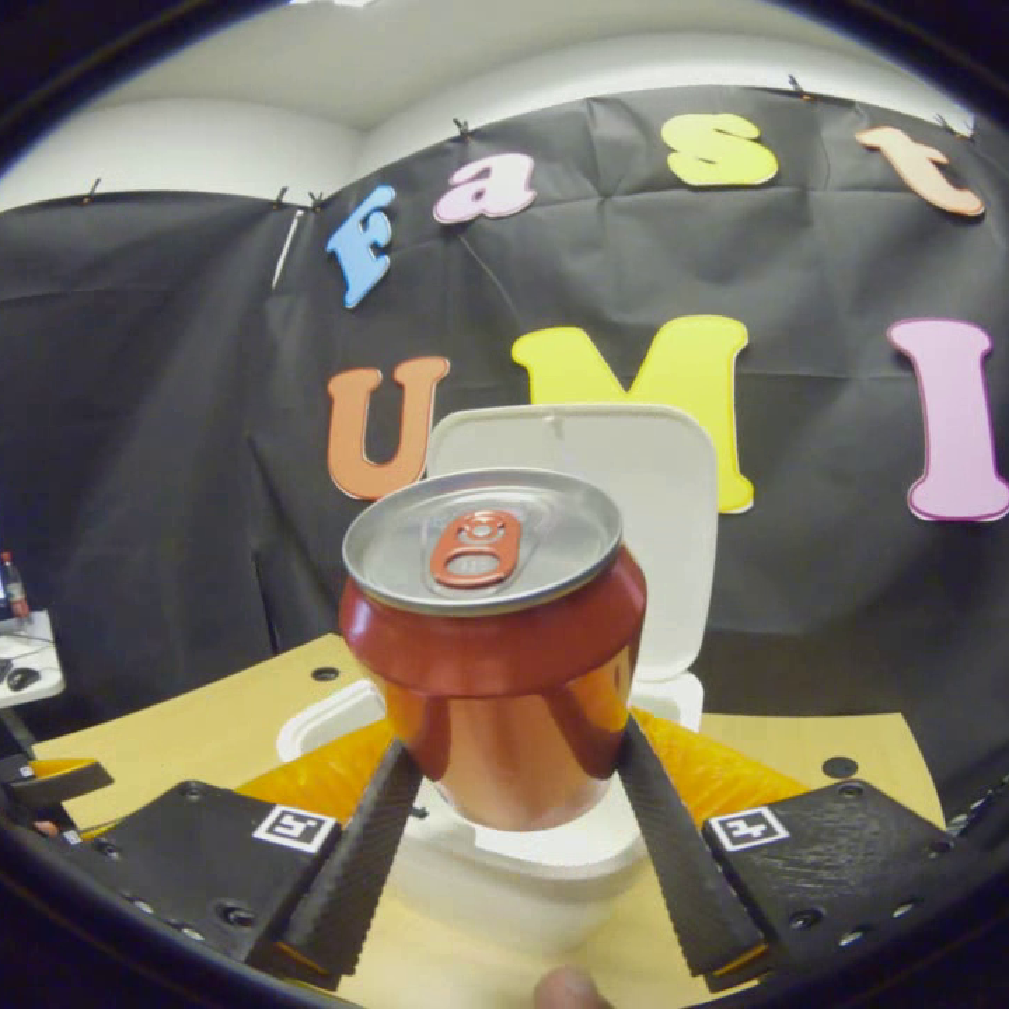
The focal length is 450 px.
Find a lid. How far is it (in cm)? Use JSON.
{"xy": [485, 541], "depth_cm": 8.9}
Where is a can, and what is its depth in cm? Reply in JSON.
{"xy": [492, 600], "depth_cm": 7.2}
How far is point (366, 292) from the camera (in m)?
0.828
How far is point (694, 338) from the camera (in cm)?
54.2
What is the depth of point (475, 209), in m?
0.683
